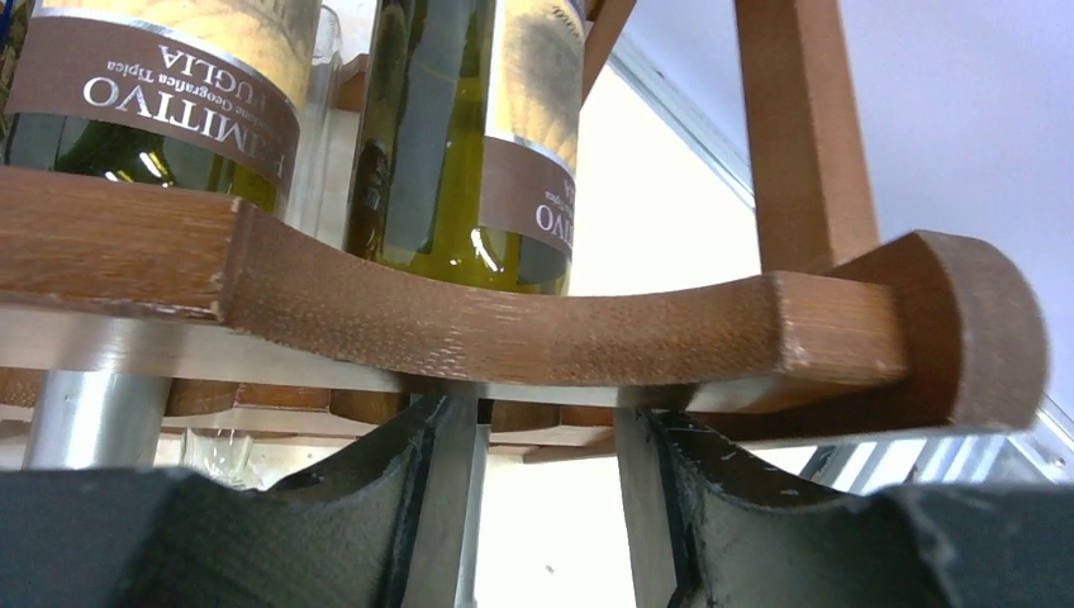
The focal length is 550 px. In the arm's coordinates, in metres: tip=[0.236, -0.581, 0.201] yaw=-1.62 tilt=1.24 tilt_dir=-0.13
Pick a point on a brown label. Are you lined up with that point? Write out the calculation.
Brown label: pixel (535, 88)
Spot straight below the gripper: (546, 375)
Error right in the picture: about -0.008 m
Error up in the picture: about 0.080 m
Picture right, in the arm's axes = (cos(yaw), sin(yaw)) = (cos(-1.62), sin(-1.62)) = (-0.049, -0.999)
Picture up, in the arm's axes = (-sin(yaw), cos(yaw)) = (0.999, -0.049)
Move = error right * picture right + error up * picture up = -0.008 * (-0.049, -0.999) + 0.080 * (0.999, -0.049) = (0.080, 0.004) m
Target = tip + move = (0.236, -0.581) + (0.080, 0.004) = (0.316, -0.577) m
Distance to move = sqrt(0.080^2 + 0.004^2) = 0.080 m
Lined up (within 0.02 m)? 0.080 >= 0.02, so no
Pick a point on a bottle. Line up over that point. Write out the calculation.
Bottle: pixel (460, 218)
Spot straight below the gripper: (546, 375)
Error right in the picture: about -0.027 m
Error up in the picture: about 0.038 m
Picture right, in the arm's axes = (cos(yaw), sin(yaw)) = (cos(-1.62), sin(-1.62)) = (-0.049, -0.999)
Picture up, in the arm's axes = (-sin(yaw), cos(yaw)) = (0.999, -0.049)
Move = error right * picture right + error up * picture up = -0.027 * (-0.049, -0.999) + 0.038 * (0.999, -0.049) = (0.039, 0.025) m
Target = tip + move = (0.236, -0.581) + (0.039, 0.025) = (0.275, -0.556) m
Distance to move = sqrt(0.039^2 + 0.025^2) = 0.046 m
Already lined up (within 0.02 m)? 0.046 >= 0.02, so no
